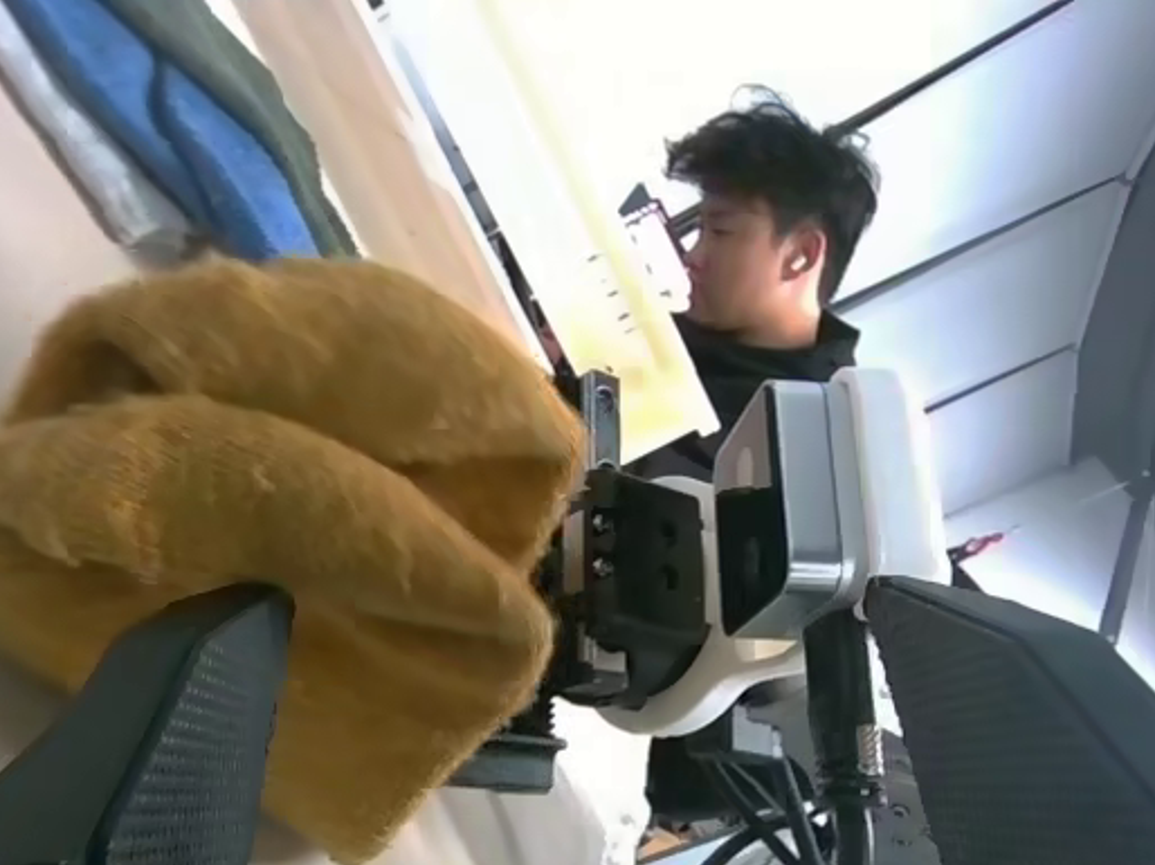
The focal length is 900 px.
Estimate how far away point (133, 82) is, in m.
0.238
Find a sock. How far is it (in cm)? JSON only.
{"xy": [264, 470], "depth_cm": 9.9}
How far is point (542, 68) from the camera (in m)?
0.394
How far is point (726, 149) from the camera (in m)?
0.969
